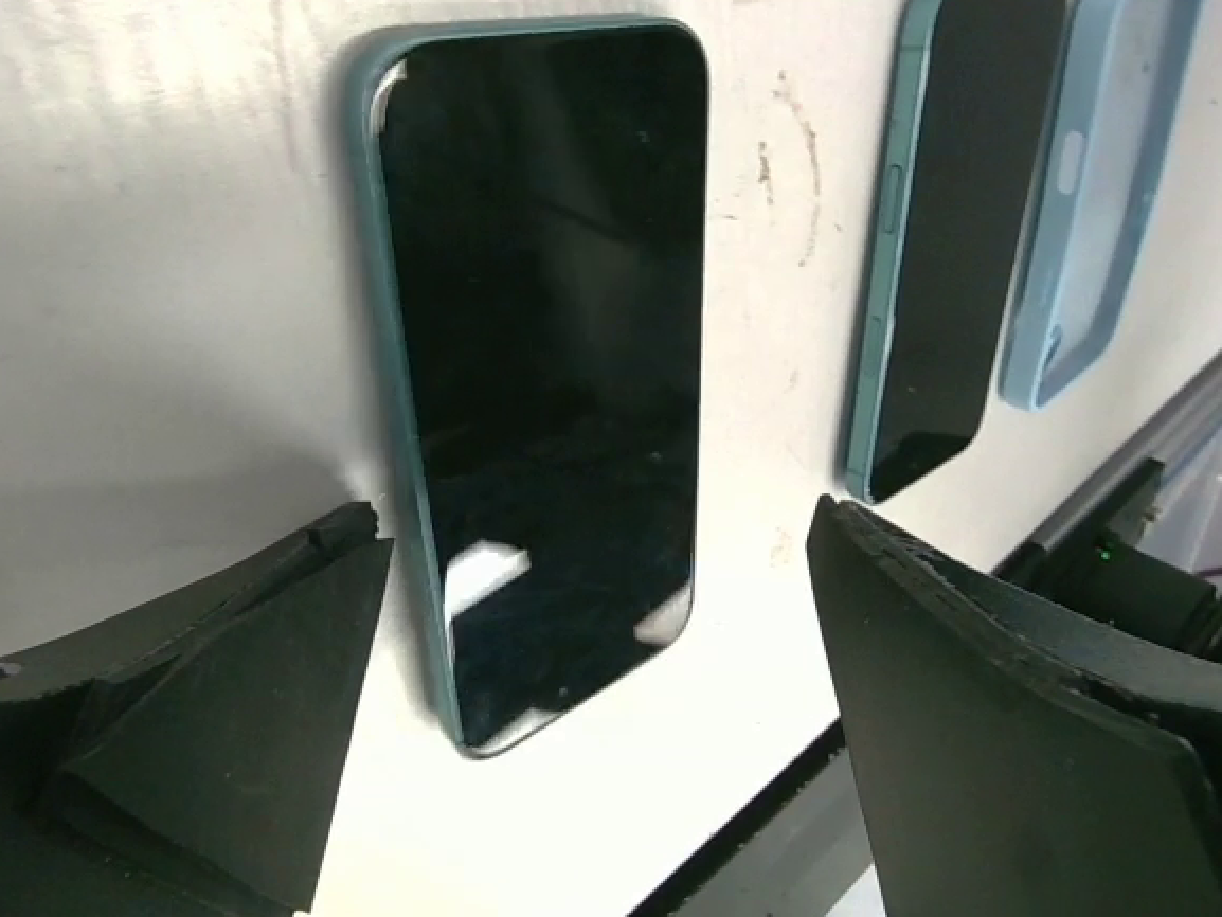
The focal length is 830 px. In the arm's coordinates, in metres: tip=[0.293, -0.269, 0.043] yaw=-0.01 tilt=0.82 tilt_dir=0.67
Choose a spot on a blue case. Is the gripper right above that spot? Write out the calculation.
Blue case: at (1138, 7)
Going straight down, the gripper lands at: (550, 486)
Offset right in the image ≈ 0.217 m
Offset up in the image ≈ 0.092 m
Image right, in the arm's axes = (cos(yaw), sin(yaw)) = (cos(-0.01), sin(-0.01)) = (1.000, -0.010)
Image up, in the arm's axes = (-sin(yaw), cos(yaw)) = (0.010, 1.000)
Move = offset right × image right + offset up × image up = 0.217 × (1.000, -0.010) + 0.092 × (0.010, 1.000) = (0.218, 0.090) m
Goal = tip + move = (0.293, -0.269) + (0.218, 0.090) = (0.511, -0.179) m
Distance to move = √(0.218² + 0.090²) = 0.236 m
Lined up (within 0.02 m)? 0.236 ≥ 0.02, so no
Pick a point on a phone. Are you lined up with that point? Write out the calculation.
Phone: at (977, 58)
Going straight down, the gripper lands at: (550, 486)
Offset right in the image ≈ 0.127 m
Offset up in the image ≈ 0.077 m
Image right, in the arm's axes = (cos(yaw), sin(yaw)) = (cos(-0.01), sin(-0.01)) = (1.000, -0.010)
Image up, in the arm's axes = (-sin(yaw), cos(yaw)) = (0.010, 1.000)
Move = offset right × image right + offset up × image up = 0.127 × (1.000, -0.010) + 0.077 × (0.010, 1.000) = (0.128, 0.076) m
Goal = tip + move = (0.293, -0.269) + (0.128, 0.076) = (0.421, -0.193) m
Distance to move = √(0.128² + 0.076²) = 0.149 m
Lined up (within 0.02 m)? 0.149 ≥ 0.02, so no
